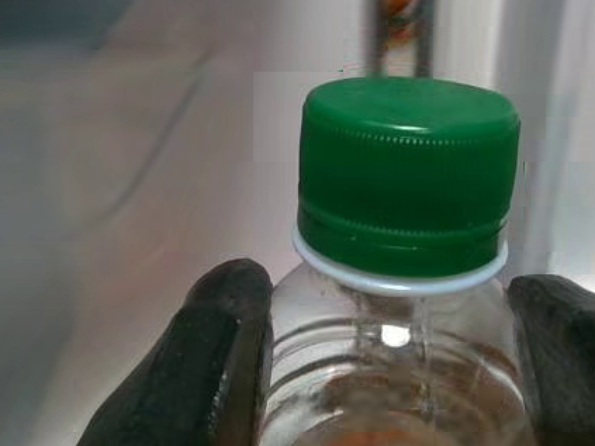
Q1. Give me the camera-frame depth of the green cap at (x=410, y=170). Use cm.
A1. 6.6 centimeters

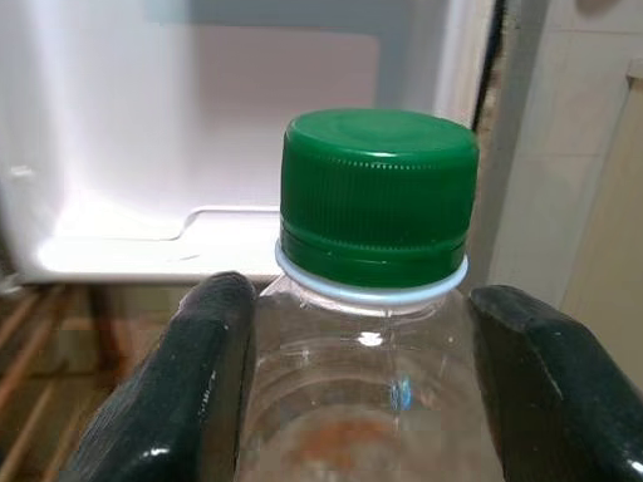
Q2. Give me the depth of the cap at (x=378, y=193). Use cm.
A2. 6.7 centimeters

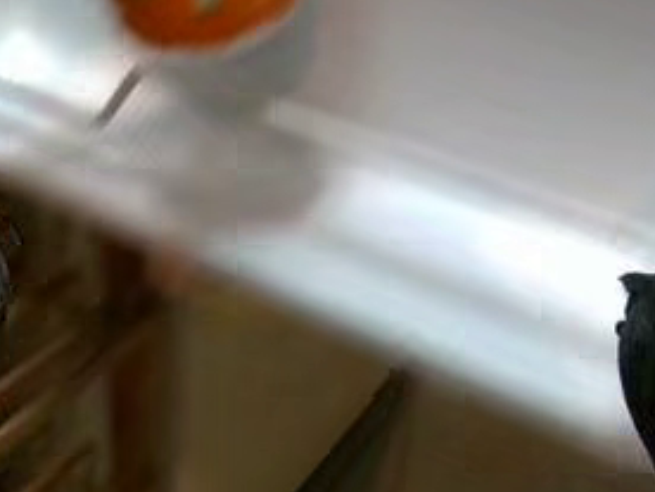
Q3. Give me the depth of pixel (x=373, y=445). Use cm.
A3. 102.7 centimeters

